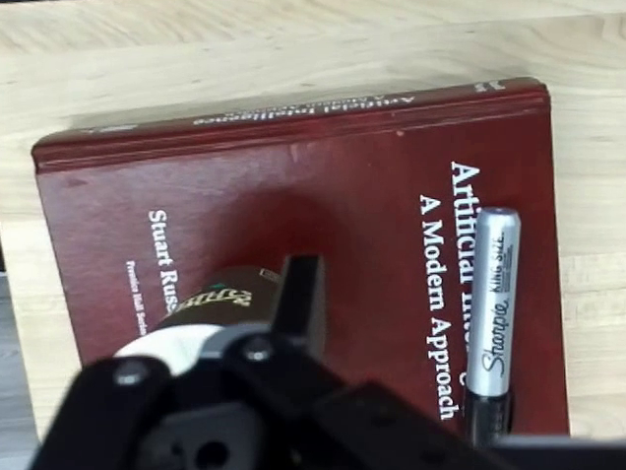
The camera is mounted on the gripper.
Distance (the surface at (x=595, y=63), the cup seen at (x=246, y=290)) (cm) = 21.1
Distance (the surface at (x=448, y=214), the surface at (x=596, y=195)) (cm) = 9.3
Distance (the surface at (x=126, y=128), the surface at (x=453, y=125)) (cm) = 15.7
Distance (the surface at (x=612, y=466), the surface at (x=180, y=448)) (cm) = 6.4
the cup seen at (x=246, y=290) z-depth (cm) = 31.0
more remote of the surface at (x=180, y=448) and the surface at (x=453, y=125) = surface at (x=453, y=125)
